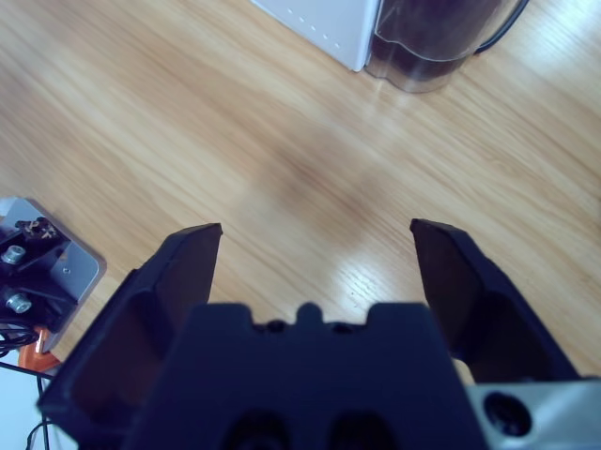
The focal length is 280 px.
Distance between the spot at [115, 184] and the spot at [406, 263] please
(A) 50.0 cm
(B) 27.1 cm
(B) 27.1 cm

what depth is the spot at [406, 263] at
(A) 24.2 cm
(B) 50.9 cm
(A) 24.2 cm

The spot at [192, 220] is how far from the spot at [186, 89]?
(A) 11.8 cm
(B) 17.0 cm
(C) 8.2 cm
(A) 11.8 cm

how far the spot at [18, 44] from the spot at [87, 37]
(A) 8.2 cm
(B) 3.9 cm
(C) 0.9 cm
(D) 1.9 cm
(A) 8.2 cm

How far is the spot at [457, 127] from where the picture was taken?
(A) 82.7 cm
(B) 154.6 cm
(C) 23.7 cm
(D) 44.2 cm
(C) 23.7 cm

